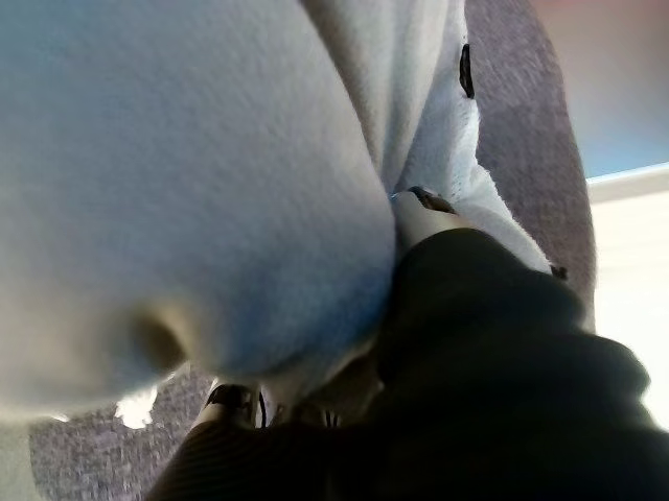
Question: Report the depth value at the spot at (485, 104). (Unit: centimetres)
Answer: About 52.3 centimeters.

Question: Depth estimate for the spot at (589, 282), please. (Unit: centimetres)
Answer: About 47.4 centimeters.

